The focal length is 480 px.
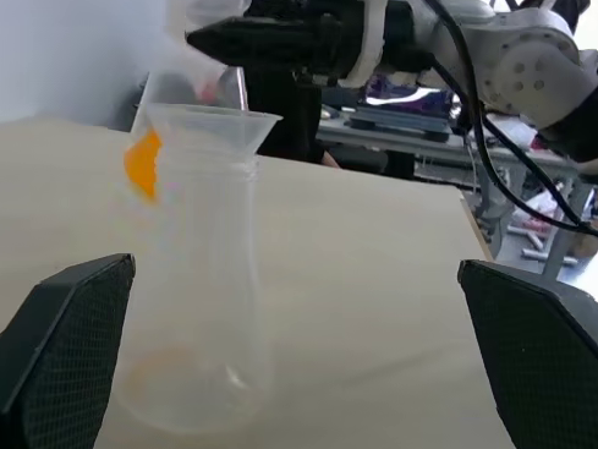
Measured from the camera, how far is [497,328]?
89 millimetres

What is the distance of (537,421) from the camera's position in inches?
2.91

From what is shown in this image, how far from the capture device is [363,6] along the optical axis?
27.9 cm

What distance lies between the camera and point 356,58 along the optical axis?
0.286m

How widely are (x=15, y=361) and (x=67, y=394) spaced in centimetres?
1.1

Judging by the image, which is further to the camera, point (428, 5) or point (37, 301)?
point (428, 5)

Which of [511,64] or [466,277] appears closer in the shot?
[466,277]

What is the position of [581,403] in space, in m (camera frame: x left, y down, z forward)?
(-0.038, 0.024, 0.067)

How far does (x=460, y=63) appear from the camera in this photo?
30.2 centimetres

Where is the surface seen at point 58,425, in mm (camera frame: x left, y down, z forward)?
(33, 27, 62)

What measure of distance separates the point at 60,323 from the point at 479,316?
7.6 centimetres

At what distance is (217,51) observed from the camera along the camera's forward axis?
267 millimetres

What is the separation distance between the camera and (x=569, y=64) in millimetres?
298

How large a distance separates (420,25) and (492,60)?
4.9 cm

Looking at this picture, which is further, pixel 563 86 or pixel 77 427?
pixel 563 86

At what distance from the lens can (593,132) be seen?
31.5cm
